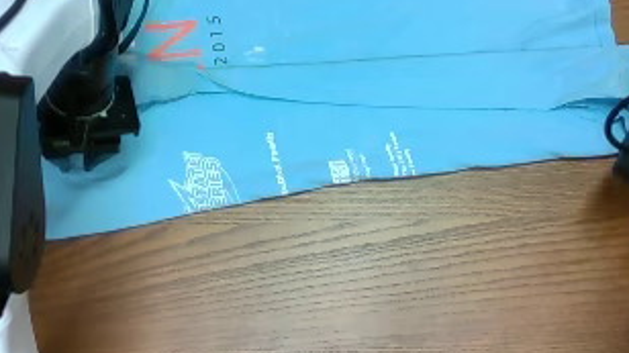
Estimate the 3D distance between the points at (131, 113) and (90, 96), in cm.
6.2
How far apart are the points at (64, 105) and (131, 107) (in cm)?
7.4
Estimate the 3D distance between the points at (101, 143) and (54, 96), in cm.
7.1
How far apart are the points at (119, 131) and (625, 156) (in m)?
0.45
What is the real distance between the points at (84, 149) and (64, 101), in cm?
6.4
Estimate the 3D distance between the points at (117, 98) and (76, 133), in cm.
5.4
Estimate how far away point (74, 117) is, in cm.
80.8
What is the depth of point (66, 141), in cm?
82.2
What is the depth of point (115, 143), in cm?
84.9
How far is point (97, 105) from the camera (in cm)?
80.5
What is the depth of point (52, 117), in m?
0.82
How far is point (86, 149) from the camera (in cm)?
84.0
